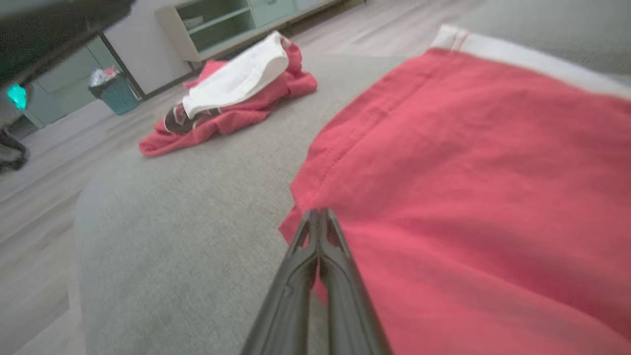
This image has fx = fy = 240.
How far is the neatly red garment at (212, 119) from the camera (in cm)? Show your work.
True span ≈ 21.6 cm
Edge pixels: (151, 155), (302, 67)
Span in pixels = sqrt((302 - 151)^2 + (155 - 67)^2) = 175 px
Depth = focal length * true span / span in pixels = 240 * 21.6 / 175 = 29.6 cm
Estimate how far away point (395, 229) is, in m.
0.096
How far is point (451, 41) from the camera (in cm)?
13.2
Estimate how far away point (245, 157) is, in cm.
23.2
